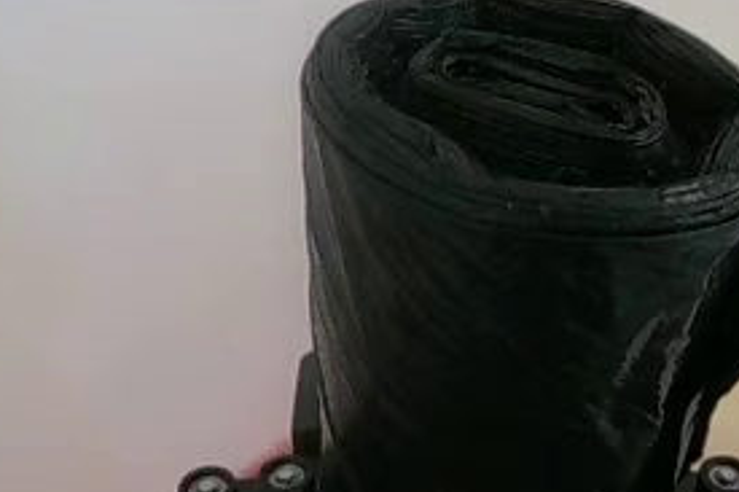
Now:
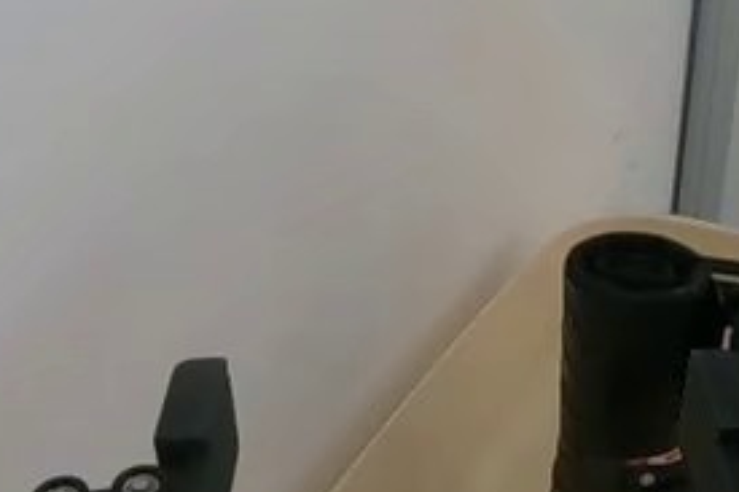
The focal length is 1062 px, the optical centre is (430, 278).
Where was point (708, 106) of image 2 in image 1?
out of view
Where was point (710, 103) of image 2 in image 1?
out of view
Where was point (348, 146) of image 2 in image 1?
out of view
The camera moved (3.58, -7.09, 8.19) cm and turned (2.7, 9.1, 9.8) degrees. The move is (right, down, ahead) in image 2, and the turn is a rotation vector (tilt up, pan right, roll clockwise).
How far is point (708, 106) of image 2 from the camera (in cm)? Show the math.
Same point in image 1: out of view, so can't triangulate
Depth ≈ 83.4 cm
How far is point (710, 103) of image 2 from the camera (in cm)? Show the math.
Same point in image 1: out of view, so can't triangulate
Depth ≈ 83.2 cm
